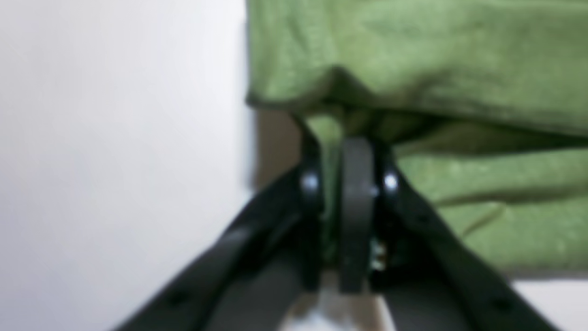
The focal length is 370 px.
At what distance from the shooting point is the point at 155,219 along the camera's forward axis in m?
0.117

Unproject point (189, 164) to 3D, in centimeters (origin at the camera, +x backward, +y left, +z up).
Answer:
(-12.0, 3.2, 0.0)

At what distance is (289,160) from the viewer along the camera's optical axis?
0.400 ft

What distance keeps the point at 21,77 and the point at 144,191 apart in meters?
0.050

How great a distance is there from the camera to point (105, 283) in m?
0.114

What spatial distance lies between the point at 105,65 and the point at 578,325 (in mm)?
184

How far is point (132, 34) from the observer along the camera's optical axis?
0.413ft

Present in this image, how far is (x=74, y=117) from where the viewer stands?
12.1 centimetres

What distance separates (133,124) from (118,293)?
5.1cm

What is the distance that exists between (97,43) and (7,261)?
0.069m

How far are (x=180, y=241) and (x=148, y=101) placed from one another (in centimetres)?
4.5

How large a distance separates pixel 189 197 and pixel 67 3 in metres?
0.072

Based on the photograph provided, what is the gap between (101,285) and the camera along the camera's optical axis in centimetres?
11.4

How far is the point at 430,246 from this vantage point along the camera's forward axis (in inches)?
2.88

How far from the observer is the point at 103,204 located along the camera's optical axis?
118mm

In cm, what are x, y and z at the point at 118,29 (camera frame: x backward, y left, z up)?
(-12.6, 5.4, 4.2)

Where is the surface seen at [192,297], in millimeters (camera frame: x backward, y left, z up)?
(-63, 17, -22)

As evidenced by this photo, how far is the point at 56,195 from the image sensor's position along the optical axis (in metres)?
0.117
